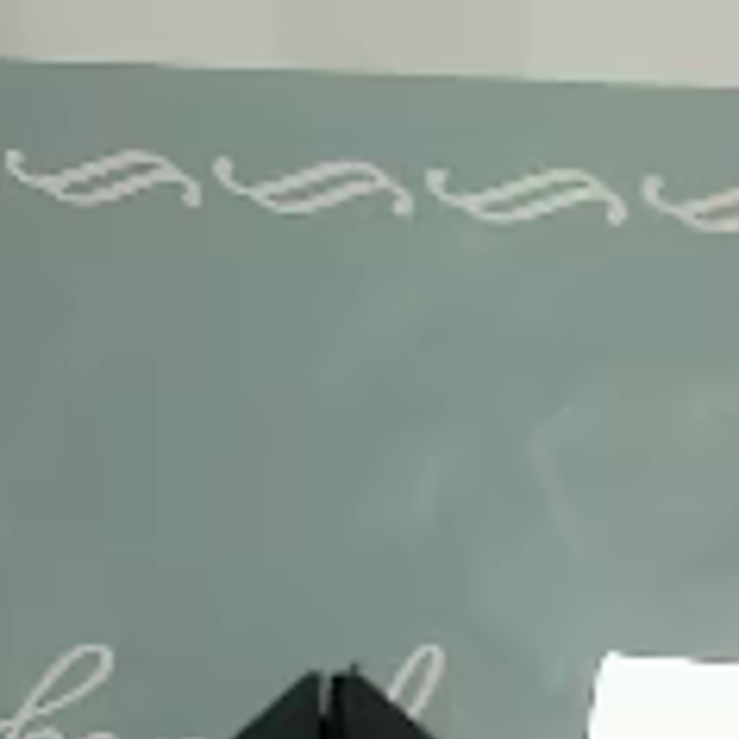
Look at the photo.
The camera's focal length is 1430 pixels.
Find the real distance, not the image one, between the spot at <134, 566> and the spot at <579, 591>.
0.089 m
Can you tell how far the spot at <516, 222> is from the camera?
0.256 m
The spot at <591, 46> is it farther from camera than the spot at <134, 566>?
no
Give me the depth of the spot at <579, 591>.
0.284 m
What depth does the camera see the spot at <191, 278> at?
0.263 m
Along the viewing direction, how far away is the spot at <134, 128>?
0.252 m
